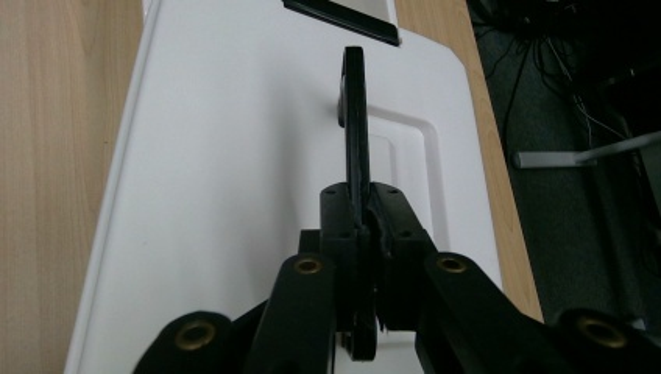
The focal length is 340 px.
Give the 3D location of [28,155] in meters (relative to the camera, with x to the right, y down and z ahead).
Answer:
(-0.244, -0.026, 0.273)

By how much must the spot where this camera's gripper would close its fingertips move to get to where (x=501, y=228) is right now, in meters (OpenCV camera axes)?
(0.215, 0.048, 0.329)

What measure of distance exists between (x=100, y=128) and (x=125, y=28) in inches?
4.03

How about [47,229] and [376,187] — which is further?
[47,229]

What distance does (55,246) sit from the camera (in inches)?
10.51

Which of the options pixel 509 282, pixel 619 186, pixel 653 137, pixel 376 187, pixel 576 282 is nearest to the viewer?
pixel 376 187

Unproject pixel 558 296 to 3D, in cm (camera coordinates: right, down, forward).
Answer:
(89.5, 43.1, 131.5)

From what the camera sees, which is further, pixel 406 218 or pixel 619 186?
pixel 619 186

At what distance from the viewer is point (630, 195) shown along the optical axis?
161.4 cm

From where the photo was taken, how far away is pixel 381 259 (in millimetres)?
83

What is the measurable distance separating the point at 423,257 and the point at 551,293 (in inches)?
60.29

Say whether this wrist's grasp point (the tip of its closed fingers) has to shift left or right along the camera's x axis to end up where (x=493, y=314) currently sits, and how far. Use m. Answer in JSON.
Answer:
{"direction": "right", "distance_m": 0.020}

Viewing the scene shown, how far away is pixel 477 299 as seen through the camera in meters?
0.062

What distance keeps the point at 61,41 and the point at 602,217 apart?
6.261ft

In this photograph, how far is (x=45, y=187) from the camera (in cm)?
27.3

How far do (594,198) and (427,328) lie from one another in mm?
1848

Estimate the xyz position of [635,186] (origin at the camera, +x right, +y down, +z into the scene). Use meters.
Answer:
(1.490, -0.002, 1.641)

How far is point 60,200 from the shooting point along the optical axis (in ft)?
0.901

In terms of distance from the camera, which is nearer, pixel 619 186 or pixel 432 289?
pixel 432 289

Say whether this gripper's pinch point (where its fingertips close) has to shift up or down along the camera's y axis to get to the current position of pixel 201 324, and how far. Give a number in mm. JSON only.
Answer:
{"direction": "down", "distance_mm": 18}

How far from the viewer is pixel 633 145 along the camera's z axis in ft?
4.166

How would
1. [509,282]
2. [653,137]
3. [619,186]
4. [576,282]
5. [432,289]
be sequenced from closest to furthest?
[432,289] < [509,282] < [653,137] < [576,282] < [619,186]

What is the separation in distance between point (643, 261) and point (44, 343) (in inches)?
83.56

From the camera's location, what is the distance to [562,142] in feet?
4.894

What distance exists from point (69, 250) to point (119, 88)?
0.147 metres

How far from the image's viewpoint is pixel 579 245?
4.635 feet

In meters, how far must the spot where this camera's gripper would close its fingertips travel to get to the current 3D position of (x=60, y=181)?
0.284
